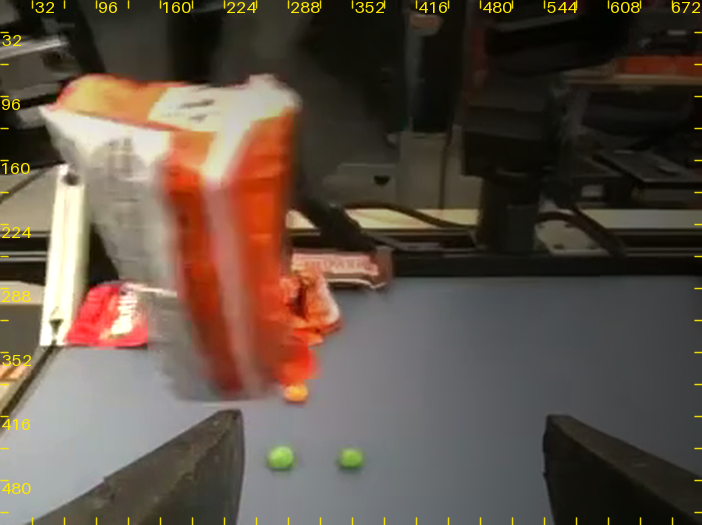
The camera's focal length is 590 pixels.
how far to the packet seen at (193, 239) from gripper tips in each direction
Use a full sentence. To bring the fingertips to the packet seen at (193, 239), the gripper must move 2.8 centimetres left, 4.1 centimetres up and 2.5 centimetres back.
